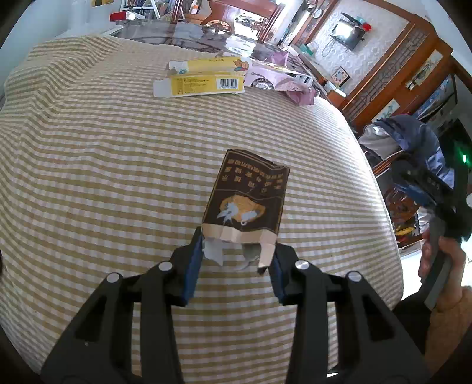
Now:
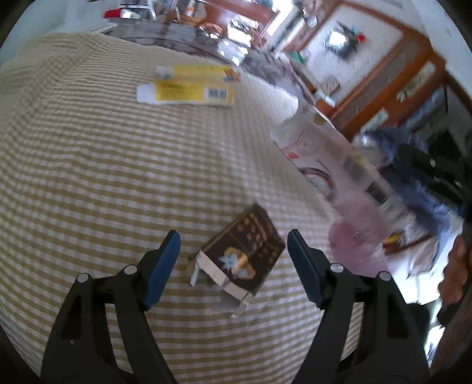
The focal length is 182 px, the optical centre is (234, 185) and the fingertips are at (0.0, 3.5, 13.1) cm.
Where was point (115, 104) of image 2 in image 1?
[132, 100]
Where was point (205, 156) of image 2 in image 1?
[223, 144]
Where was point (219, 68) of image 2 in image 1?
[228, 59]
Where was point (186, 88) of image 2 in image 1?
[200, 80]
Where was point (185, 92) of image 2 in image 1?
[199, 84]
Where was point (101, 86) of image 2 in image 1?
[116, 84]
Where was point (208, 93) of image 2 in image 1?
[220, 83]
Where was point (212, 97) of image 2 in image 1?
[224, 87]
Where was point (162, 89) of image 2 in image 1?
[178, 83]
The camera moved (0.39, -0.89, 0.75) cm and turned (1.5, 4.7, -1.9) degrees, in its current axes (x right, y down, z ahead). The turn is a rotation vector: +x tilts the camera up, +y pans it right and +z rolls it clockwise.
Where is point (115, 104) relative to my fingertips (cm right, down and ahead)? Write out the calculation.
In image 1: (132, 100)
Lens distortion: too large to triangulate
Estimated depth ≈ 16.6 cm
Right of the camera ≈ -14.2 cm
Down from the camera ≈ -9.7 cm
From the fingertips = (right, down, depth) - fingertips = (-14.2, -9.7, 16.6) - (0.0, 3.5, 13.1) = (-14.2, -13.2, 3.5) cm
Between the fingers? no
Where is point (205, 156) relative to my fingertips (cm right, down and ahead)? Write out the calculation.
In image 1: (223, 144)
Lens distortion: small
With the camera's turn undone = (223, 144) rotated by (-1.5, -4.7, 1.9) degrees = (209, 148)
Parallax in y = 148 - 156 = -8 px, too small to triangulate
Estimated depth ≈ 18.8 cm
Right of the camera = (x - centre x) · depth / focal length = (205 - 234) · 18.8 / 182 = -3.0 cm
Down from the camera = (y - centre y) · depth / focal length = (156 - 185) · 18.8 / 182 = -3.0 cm
From the fingertips = (right, down, depth) - fingertips = (-3.0, -3.0, 18.8) - (0.0, 3.5, 13.1) = (-3.0, -6.5, 5.7) cm
Between the fingers? no
